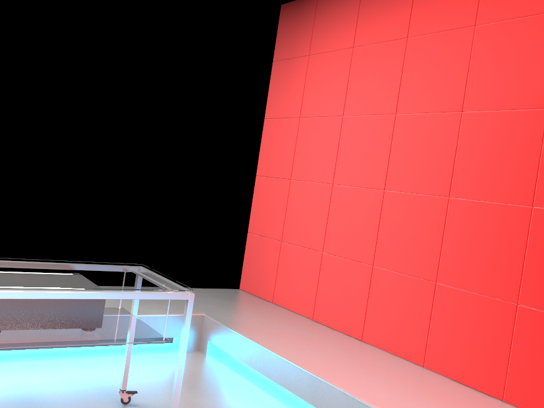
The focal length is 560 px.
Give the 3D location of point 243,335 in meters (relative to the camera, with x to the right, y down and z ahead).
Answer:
(-0.17, 0.79, 3.35)

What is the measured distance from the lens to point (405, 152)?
11.6ft

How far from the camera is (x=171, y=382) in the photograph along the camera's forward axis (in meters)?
3.10

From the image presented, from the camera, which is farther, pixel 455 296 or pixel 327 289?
pixel 327 289

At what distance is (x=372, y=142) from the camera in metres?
3.76

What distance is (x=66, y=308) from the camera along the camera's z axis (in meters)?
2.12

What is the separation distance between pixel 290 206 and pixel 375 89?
1157mm

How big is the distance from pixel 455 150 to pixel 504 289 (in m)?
0.83

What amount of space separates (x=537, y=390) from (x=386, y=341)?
961 mm

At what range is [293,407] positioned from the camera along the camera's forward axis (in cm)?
301

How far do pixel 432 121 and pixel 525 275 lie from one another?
42.2 inches

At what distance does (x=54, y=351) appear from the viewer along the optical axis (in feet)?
10.8

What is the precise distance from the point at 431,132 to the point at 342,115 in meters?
0.82

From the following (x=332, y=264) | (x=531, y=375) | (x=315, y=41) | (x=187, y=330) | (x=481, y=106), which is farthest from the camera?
(x=315, y=41)

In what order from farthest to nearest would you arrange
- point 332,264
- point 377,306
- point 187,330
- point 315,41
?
point 315,41 > point 332,264 > point 377,306 > point 187,330

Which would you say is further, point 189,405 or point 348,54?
point 348,54

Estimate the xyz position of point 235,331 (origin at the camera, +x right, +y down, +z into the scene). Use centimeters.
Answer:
(-23, 78, 341)

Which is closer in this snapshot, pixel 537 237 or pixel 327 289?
pixel 537 237

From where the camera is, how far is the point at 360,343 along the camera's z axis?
3.58 meters

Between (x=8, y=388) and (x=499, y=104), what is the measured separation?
2.92m

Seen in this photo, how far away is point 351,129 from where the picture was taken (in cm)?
393

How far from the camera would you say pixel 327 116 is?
416 centimetres

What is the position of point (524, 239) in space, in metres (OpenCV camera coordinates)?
(1.28, 0.18, 2.84)
